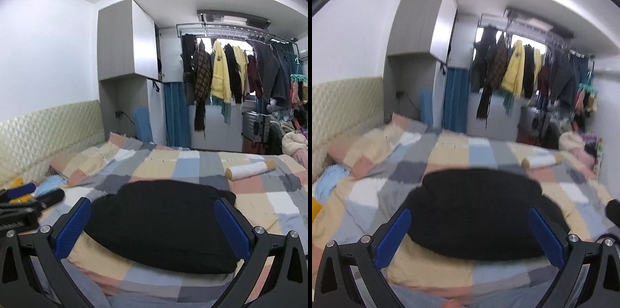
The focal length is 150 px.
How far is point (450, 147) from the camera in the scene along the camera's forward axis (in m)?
0.995

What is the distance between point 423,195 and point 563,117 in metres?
2.379

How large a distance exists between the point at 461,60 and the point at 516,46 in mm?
1033

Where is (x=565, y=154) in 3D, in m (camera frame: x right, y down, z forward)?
(0.949, -0.015, 1.169)

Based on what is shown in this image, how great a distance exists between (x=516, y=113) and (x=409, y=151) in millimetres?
2192

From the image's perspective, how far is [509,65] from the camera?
130.2 cm

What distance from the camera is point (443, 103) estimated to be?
227.1cm

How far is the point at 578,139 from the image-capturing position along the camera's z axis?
164.2cm

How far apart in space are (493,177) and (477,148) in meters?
0.511

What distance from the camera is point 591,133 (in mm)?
1529

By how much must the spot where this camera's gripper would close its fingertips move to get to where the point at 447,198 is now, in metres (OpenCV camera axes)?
(-0.054, 0.070, 0.241)

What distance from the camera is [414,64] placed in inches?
55.16

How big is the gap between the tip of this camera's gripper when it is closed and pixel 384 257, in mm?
87

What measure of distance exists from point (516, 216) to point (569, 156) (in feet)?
3.843

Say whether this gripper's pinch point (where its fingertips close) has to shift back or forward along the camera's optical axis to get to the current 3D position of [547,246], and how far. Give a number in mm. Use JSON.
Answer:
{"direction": "back", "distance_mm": 60}

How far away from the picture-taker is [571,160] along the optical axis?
106.2 cm

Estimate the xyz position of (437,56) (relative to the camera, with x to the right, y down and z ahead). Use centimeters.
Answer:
(-31.7, -107.8, 133.4)

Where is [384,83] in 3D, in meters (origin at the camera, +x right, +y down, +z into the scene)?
(-0.817, -0.729, 1.184)

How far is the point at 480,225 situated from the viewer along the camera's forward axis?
312 millimetres

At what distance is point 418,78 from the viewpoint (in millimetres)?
1483

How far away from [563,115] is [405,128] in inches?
87.76

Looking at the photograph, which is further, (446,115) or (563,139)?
(446,115)

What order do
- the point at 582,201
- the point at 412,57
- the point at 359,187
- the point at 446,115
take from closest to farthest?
the point at 359,187
the point at 582,201
the point at 412,57
the point at 446,115

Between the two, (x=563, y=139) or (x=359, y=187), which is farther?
(x=563, y=139)

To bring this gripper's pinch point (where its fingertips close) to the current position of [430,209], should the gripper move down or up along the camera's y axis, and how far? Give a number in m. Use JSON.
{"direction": "down", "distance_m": 0.091}

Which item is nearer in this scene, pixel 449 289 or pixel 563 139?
pixel 449 289

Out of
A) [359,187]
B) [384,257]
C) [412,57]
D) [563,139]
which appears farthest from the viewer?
[563,139]
